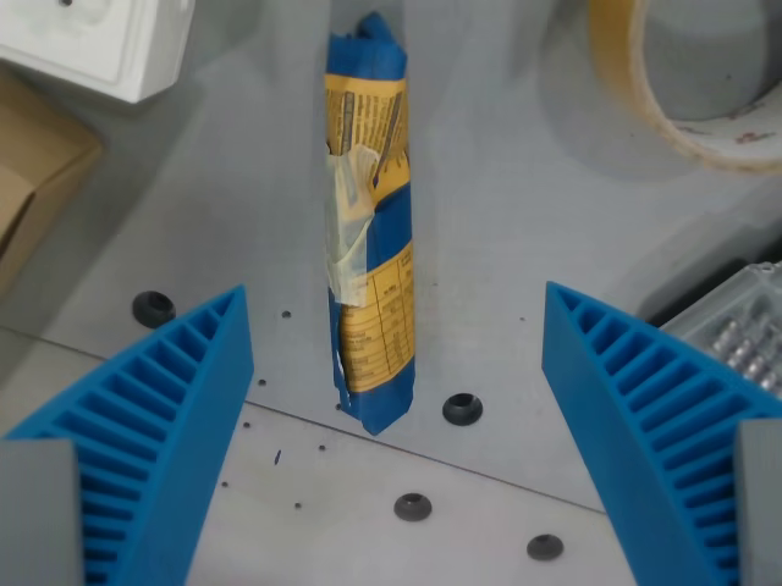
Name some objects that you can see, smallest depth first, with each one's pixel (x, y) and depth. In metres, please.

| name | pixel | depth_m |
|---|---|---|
| white plastic box | [127, 50] | 0.222 |
| cardboard box | [47, 155] | 0.239 |
| tape roll | [748, 139] | 0.249 |
| blue yellow wrapped package | [370, 249] | 0.263 |
| clear plastic case | [738, 322] | 0.292 |

